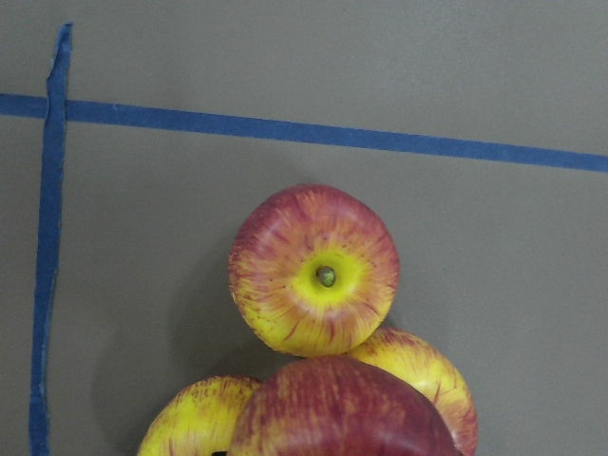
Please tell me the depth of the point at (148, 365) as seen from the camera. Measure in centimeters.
The point at (148, 365) is at a depth of 21.0 cm.
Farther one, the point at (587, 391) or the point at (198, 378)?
Comparing the point at (198, 378) and the point at (587, 391), the more distant object is the point at (587, 391).
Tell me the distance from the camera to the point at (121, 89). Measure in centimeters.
Along the camera's viewing axis, the point at (121, 89) is 20.1 cm out.
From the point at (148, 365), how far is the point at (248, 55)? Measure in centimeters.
The direct distance between the point at (148, 365) and the point at (248, 55) works out to 15.5 cm.
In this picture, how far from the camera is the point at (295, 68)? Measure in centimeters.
The point at (295, 68) lies at roughly 21.3 cm from the camera.
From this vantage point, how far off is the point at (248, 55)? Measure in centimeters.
In this image, the depth of the point at (248, 55) is roughly 20.9 cm.
